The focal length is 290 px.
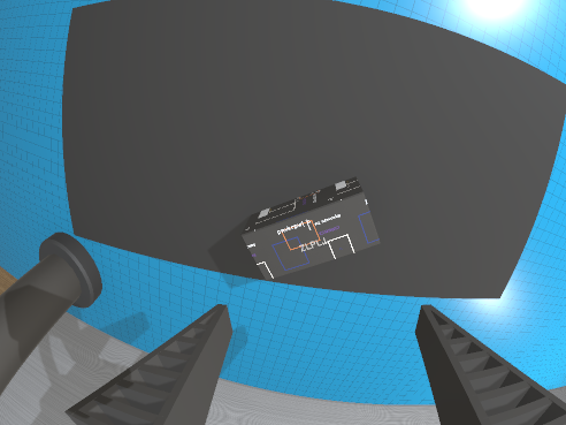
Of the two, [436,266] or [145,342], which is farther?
[145,342]

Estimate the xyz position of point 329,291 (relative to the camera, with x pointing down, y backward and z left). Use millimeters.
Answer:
(70, -244, -40)

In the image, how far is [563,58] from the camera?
0.137 metres

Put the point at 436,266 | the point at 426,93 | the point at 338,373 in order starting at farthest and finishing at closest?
the point at 338,373 → the point at 436,266 → the point at 426,93

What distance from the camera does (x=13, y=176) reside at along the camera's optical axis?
0.242m

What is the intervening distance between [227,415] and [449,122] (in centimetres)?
62.5

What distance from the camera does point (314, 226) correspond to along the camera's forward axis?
0.181 metres

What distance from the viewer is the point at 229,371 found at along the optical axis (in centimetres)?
30.7

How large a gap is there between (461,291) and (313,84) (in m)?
0.228

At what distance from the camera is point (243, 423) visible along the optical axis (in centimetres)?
48.3

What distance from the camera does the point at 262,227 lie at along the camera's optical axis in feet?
0.610

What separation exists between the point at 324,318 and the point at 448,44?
0.253 m

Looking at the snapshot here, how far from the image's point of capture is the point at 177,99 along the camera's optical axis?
0.193 m

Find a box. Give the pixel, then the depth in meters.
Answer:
(311, 229), 0.182 meters

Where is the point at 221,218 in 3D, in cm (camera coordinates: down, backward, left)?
(0.5, -22.6, 4.9)

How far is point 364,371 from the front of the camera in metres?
0.286

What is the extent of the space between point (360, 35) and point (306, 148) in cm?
8.8

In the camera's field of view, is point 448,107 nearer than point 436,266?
Yes
